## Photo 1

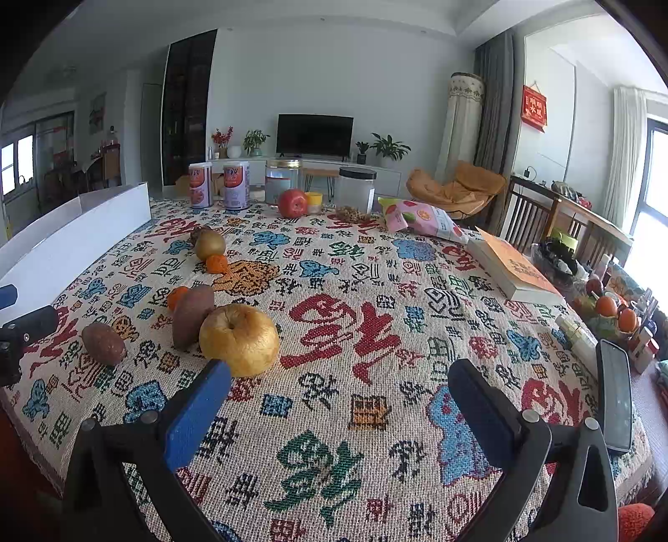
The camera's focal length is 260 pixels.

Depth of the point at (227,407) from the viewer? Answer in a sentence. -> Measured from the camera, the point at (227,407) is 17.4 cm away.
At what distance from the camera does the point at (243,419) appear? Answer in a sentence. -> The distance from the camera to the point at (243,419) is 16.9 cm.
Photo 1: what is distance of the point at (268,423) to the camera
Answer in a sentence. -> Relative to the camera, the point at (268,423) sits at a depth of 16.9 cm.
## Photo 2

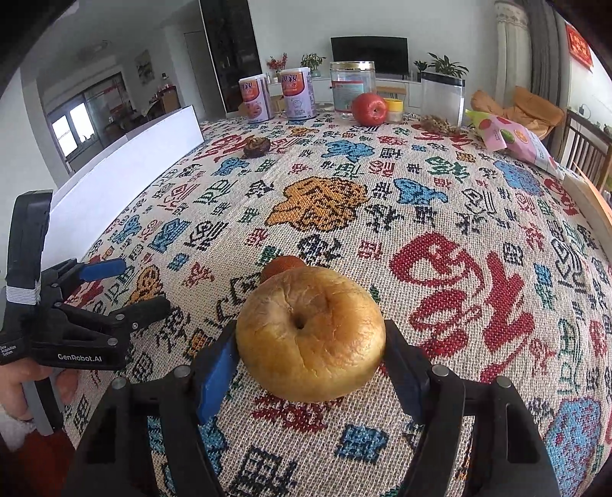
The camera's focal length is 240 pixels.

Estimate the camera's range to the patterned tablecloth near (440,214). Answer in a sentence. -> Measured from the camera, the patterned tablecloth near (440,214) is 17.5 cm away.
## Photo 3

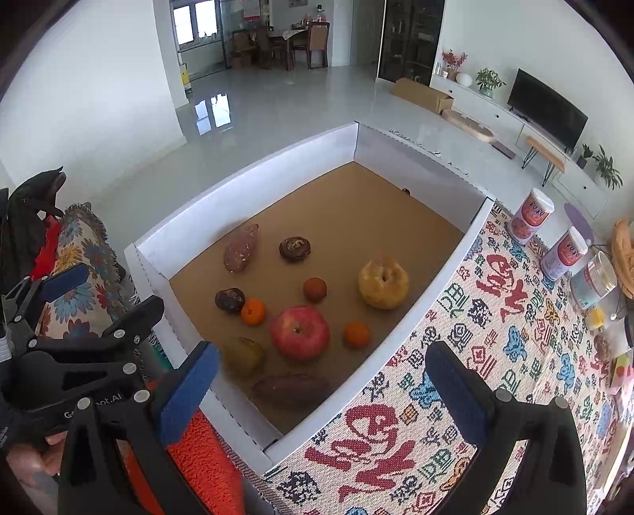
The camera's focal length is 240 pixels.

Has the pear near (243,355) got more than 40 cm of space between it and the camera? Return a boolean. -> False
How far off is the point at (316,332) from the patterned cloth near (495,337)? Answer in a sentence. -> Measured point to point, the patterned cloth near (495,337) and the point at (316,332) are 28.5 cm apart.
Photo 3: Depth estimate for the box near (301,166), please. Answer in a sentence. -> Relative to the camera, the box near (301,166) sits at a depth of 40.5 cm.
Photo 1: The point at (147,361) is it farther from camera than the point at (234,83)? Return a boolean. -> False
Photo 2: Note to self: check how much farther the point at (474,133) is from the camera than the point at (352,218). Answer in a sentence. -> From the viewpoint, the point at (474,133) is farther than the point at (352,218) by approximately 14.1 cm.
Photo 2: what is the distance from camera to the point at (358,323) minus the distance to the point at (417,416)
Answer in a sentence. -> Depth-wise, the point at (358,323) exceeds the point at (417,416) by 2.3 cm.
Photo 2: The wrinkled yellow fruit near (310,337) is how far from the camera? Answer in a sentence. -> From where the picture was taken, the wrinkled yellow fruit near (310,337) is about 8.3 cm away.
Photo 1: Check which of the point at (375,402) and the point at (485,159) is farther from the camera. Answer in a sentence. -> Depth comparison of the point at (375,402) and the point at (485,159): the farther is the point at (485,159).
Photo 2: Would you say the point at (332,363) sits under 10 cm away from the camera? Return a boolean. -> True
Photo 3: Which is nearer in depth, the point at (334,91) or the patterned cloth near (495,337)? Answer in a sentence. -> Comparing the point at (334,91) and the patterned cloth near (495,337), the smaller distance from the camera belongs to the patterned cloth near (495,337).
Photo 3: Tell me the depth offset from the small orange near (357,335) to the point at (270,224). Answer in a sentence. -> With the small orange near (357,335) set to zero depth, the point at (270,224) sits at 11.4 cm.
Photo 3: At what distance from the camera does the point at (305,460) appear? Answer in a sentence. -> In camera coordinates, the point at (305,460) has a depth of 22.2 cm.
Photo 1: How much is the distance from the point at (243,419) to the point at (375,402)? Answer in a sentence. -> The vector from the point at (243,419) to the point at (375,402) has a length of 10.7 cm.
